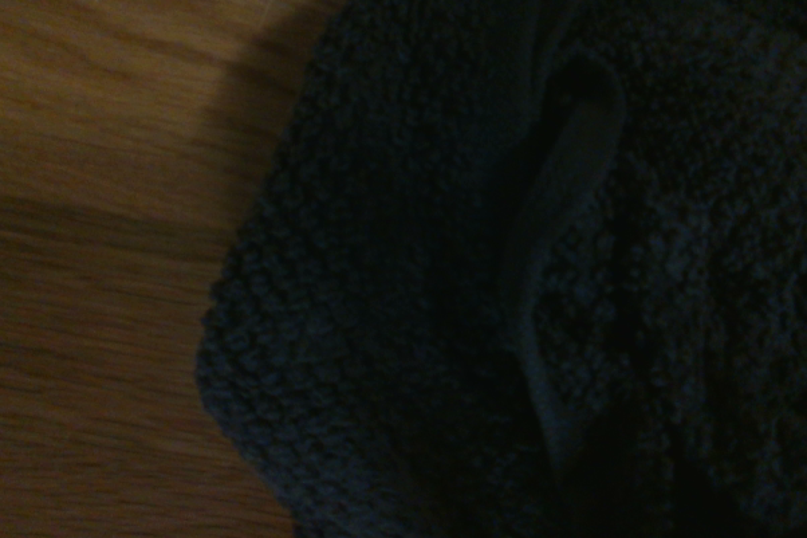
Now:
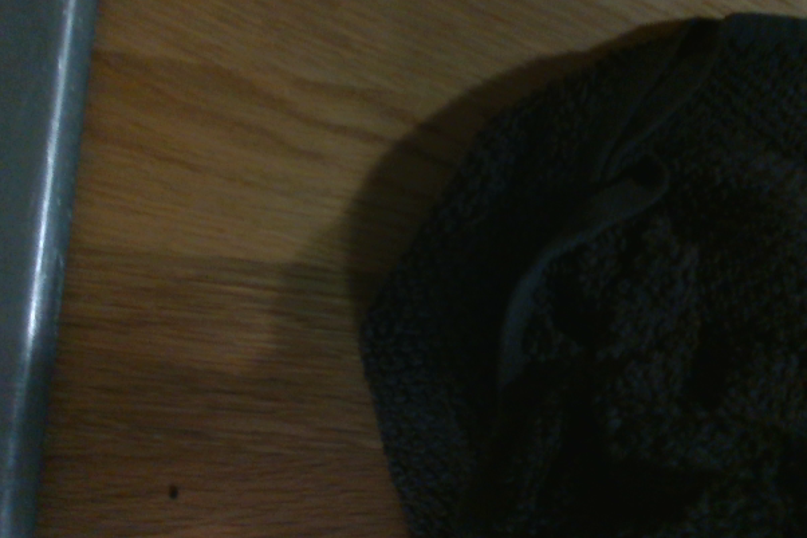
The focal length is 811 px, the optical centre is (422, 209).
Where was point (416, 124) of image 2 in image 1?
[254, 43]
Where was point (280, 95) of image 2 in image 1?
[88, 2]
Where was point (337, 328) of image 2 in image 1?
[131, 292]
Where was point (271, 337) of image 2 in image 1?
[47, 297]
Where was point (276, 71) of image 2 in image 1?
out of view
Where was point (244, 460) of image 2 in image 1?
out of view
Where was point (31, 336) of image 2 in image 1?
out of view
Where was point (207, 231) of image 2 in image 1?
out of view
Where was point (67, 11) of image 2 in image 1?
out of view
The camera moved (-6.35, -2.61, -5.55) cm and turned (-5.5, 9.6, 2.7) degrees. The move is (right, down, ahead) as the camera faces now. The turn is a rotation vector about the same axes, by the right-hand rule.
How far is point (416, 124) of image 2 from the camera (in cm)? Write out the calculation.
In image 1: (254, 43)
Lens distortion: small
Without the rotation = (254, 43) rotated by (5.5, -9.6, -2.7) degrees = (89, -39)
Disparity in x = 89 − 416 = -327 px
Pixels from centre = 89 − 422 = -333 px
Depth = (focal length × move right − pixels from centre × move ahead) / disparity = (811 × (-6.35) − (-333) × (-5.55)) / (-327) = (-5149.85 − 1848.15) / (-327) = -6998 / (-327) = 21.4 cm
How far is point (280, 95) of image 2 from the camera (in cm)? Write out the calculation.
In image 1: (88, 2)
Lens distortion: small
Without the rotation = (88, 2) rotated by (5.5, -9.6, -2.7) degrees = (-111, -86)
Disparity in x = -111 − 280 = -391 px
Pixels from centre = -111 − 422 = -533 px
Depth = (focal length × move right − pixels from centre × move ahead) / disparity = (811 × (-6.35) − (-533) × (-5.55)) / (-391) = (-5149.85 − 2958.15) / (-391) = -8108 / (-391) = 20.7 cm
